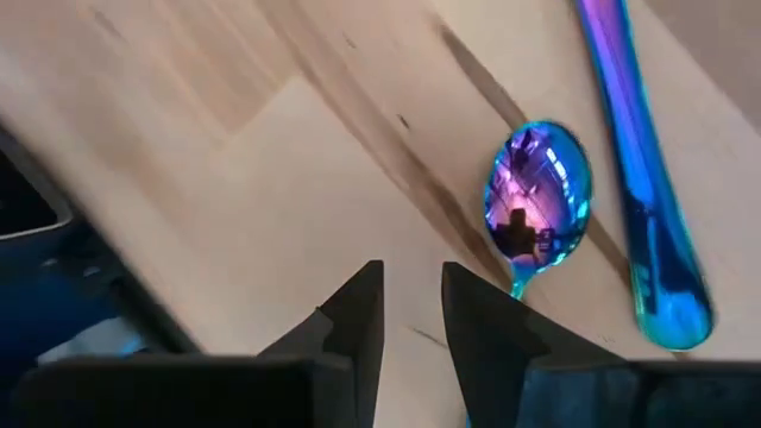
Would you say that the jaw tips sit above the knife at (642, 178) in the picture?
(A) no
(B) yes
(A) no
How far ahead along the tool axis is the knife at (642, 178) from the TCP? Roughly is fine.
1cm
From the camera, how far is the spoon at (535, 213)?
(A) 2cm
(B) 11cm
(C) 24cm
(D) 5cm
(B) 11cm
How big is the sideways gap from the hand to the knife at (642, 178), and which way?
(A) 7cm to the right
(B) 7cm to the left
(A) 7cm to the right
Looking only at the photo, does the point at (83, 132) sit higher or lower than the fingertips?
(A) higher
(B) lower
(A) higher
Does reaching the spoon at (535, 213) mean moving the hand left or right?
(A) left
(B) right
(B) right
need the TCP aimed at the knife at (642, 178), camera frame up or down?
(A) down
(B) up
(B) up
